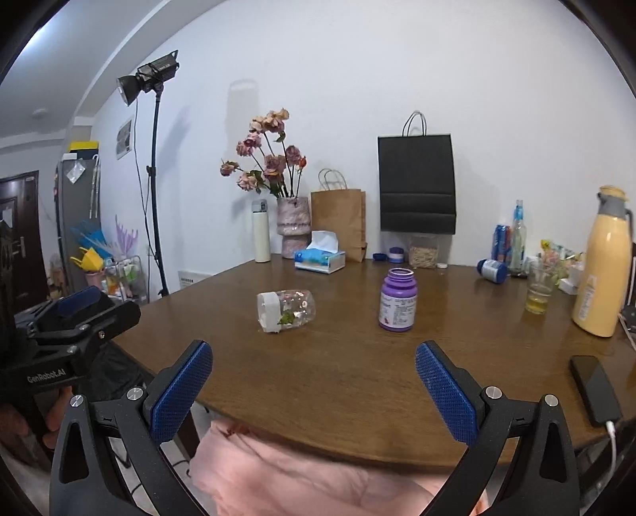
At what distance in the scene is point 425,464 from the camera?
14.9 centimetres

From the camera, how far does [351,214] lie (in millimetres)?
857

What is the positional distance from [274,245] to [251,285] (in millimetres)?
446

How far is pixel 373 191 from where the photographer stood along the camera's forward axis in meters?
0.86

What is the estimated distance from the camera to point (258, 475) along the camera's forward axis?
183 millimetres

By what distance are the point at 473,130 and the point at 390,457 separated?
3.160ft

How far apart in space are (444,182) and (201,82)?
139.6 cm

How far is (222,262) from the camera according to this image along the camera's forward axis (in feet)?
4.07

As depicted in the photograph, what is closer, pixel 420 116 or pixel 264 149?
pixel 420 116

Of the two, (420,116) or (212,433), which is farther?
(420,116)

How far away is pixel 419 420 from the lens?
20.3 centimetres

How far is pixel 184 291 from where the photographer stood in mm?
609

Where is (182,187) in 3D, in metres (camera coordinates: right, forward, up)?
(-0.778, 1.231, 0.482)

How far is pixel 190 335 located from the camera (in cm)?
38.6

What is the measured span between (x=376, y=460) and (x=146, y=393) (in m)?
0.20

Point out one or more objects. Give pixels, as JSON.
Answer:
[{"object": "phone", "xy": [594, 389]}, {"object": "glass", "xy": [539, 293]}, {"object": "yellow thermos", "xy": [604, 264]}]

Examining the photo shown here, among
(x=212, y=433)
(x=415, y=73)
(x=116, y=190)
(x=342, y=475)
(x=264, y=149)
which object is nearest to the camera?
(x=342, y=475)

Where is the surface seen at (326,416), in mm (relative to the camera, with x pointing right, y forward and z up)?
(13, 224, -156)
